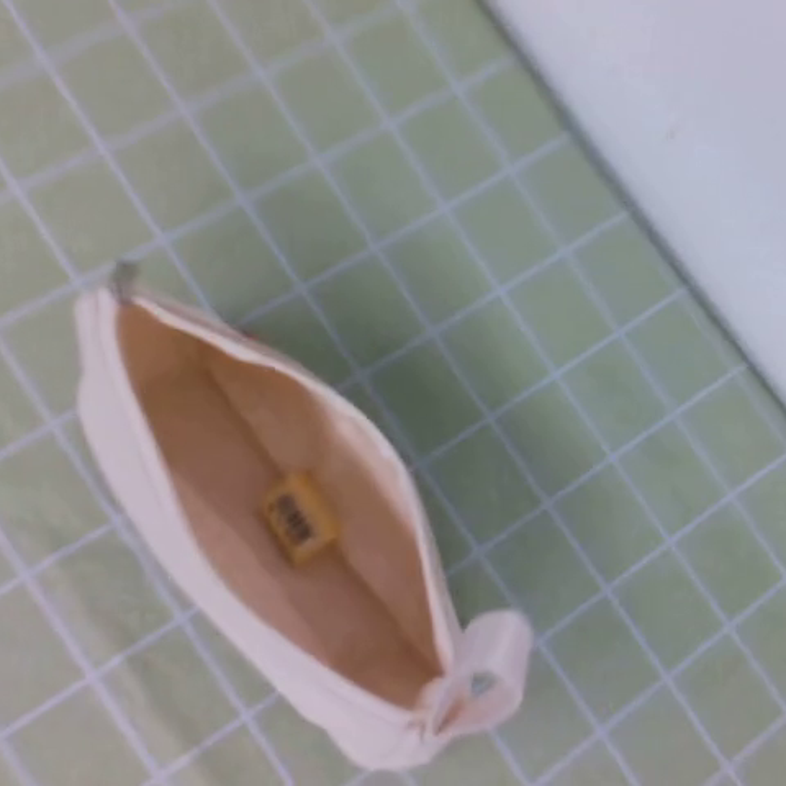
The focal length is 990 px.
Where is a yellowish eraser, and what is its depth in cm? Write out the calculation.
Position in the image: (298, 514)
Opposite edges: (277, 483), (320, 550)
Apparent size = sqrt((320 - 277)^2 + (550 - 483)^2) = 80 px
True size ≈ 3.5 cm
Depth = focal length * true size / apparent size = 990 * 3.5 / 80 = 43.3 cm
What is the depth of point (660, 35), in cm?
43.1
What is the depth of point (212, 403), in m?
0.435
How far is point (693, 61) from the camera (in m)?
0.423
